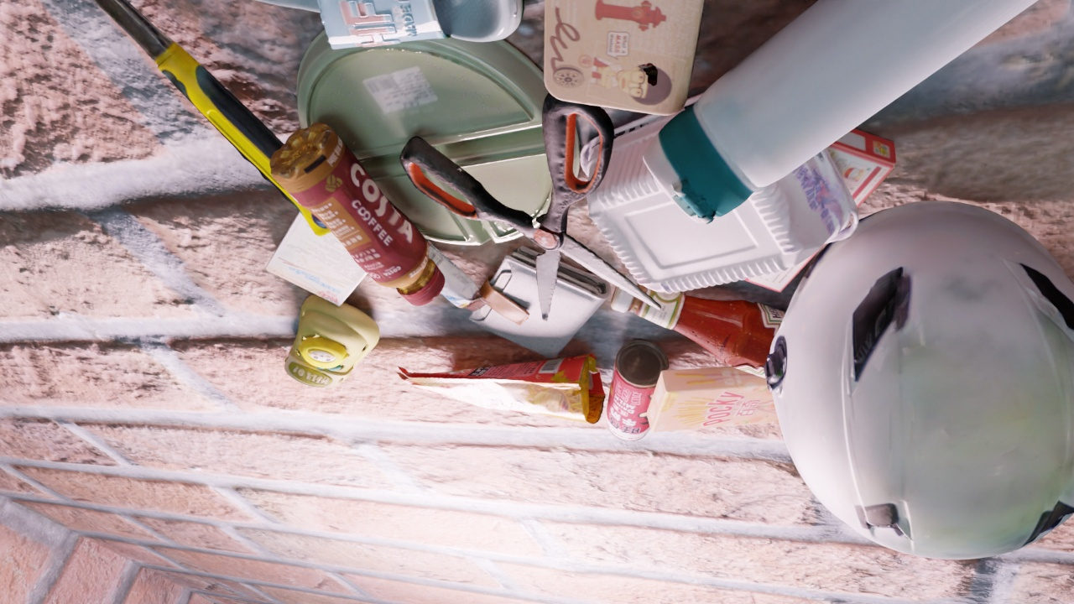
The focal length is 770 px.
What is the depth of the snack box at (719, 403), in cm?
75.0
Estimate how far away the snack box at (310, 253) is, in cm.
74.3
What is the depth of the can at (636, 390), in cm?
81.0
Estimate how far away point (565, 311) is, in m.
0.721
